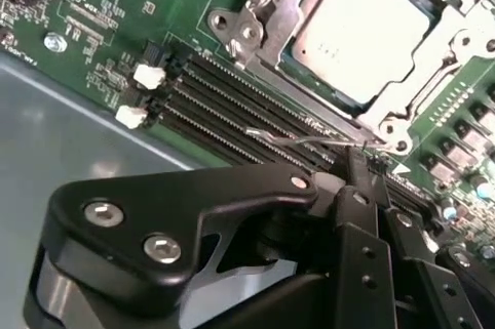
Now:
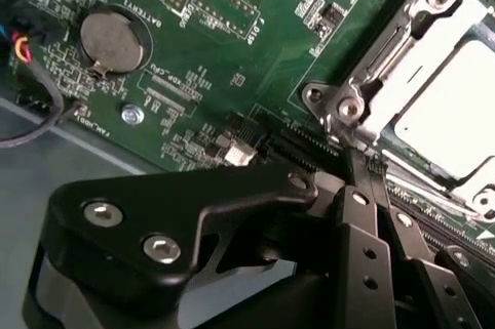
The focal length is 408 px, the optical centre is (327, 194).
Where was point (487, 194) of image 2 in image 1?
[391, 121]
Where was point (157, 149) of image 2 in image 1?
[82, 78]
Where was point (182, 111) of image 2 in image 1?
[101, 39]
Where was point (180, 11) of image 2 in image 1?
out of view
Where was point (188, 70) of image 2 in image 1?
out of view
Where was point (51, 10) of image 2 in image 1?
out of view
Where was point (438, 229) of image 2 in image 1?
hidden
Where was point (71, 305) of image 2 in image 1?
on the gripper
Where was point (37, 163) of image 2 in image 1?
out of view
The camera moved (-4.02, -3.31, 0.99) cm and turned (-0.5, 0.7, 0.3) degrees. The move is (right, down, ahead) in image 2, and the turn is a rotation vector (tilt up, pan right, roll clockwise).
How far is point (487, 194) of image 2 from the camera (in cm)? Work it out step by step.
In image 1: (391, 121)
Lens distortion: small
Corrected for the turn = (391, 121) rotated by (0.5, -0.7, -0.3) degrees = (386, 117)
Shift in x = 386 - 487 = -101 px
Pixels from centre = 386 - 327 = 59 px
Depth = (focal length · move right - pixels from centre · move ahead) / shift = (408 · (-4.02) - 59 · 0.99) / (-101) = (-1640.16 - 58.41) / (-101) = -1698.57 / (-101) = 16.8 cm
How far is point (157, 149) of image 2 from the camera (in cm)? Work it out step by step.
In image 1: (82, 78)
Lens distortion: small
Corrected for the turn = (82, 78) rotated by (0.5, -0.7, -0.3) degrees = (74, 75)
Shift in x = 74 - 157 = -83 px
Pixels from centre = 74 - 327 = -253 px
Depth = (focal length · move right - pixels from centre · move ahead) / shift = (408 · (-4.02) - (-253) · 0.99) / (-83) = (-1640.16 - (-250.47)) / (-83) = -1389.69 / (-83) = 16.7 cm
